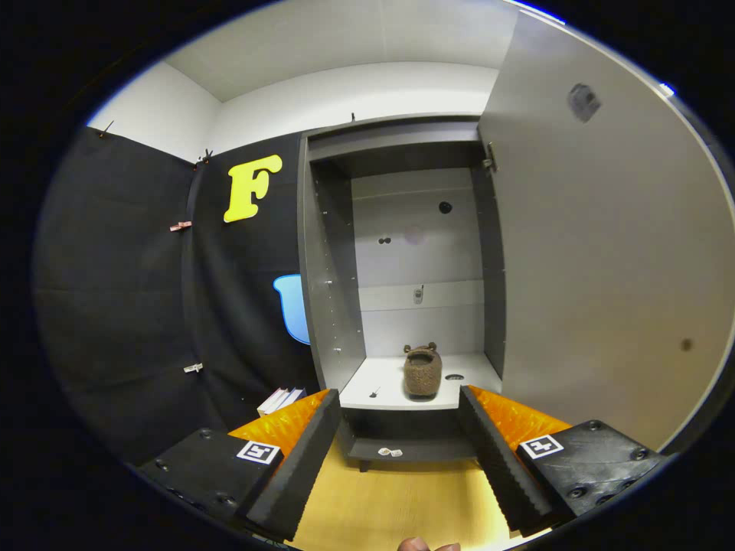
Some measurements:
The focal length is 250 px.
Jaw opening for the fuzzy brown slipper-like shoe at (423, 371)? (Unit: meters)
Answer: My estimate is 0.070 m.
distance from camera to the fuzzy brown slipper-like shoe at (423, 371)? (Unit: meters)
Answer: Close to 0.431 m.
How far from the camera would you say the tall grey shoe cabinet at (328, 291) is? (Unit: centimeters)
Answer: Close to 47.3 cm.
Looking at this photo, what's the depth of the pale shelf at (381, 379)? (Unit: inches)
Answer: About 20.5 in.
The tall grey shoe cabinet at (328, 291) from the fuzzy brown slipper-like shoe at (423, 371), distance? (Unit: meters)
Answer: Just about 0.250 m.
